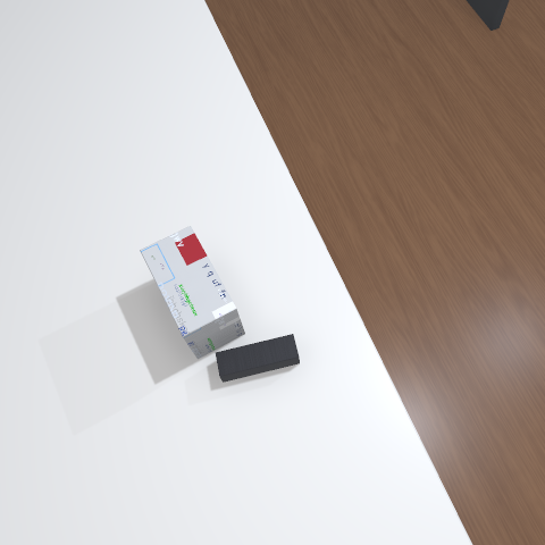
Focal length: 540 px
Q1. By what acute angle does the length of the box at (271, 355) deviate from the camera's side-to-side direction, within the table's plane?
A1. About 12 degrees.

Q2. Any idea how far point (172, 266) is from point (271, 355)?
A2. About 13.6 cm.

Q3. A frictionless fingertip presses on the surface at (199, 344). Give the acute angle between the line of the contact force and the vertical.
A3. About 90 degrees.

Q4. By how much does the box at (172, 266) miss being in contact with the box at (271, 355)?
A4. About 1.1 cm.

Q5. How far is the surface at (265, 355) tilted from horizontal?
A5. About 0 degrees.

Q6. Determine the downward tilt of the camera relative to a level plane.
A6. About 64 degrees.

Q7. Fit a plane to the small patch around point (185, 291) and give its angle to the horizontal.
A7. About 0 degrees.

